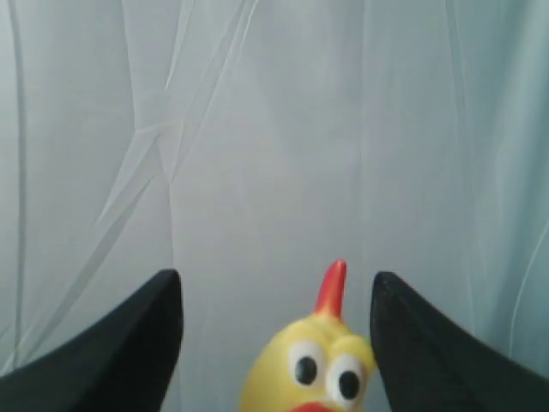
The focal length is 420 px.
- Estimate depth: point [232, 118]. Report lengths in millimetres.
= 453
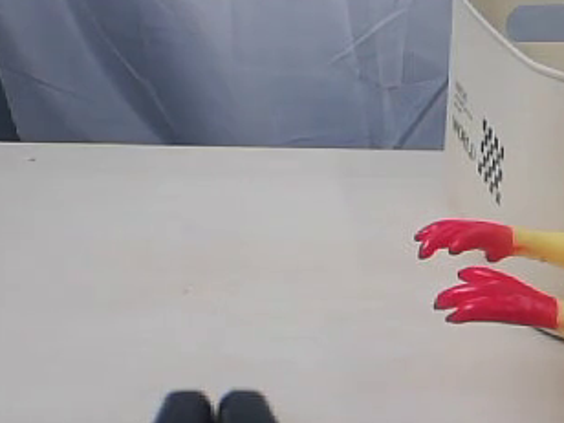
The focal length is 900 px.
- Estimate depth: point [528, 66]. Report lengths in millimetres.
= 437
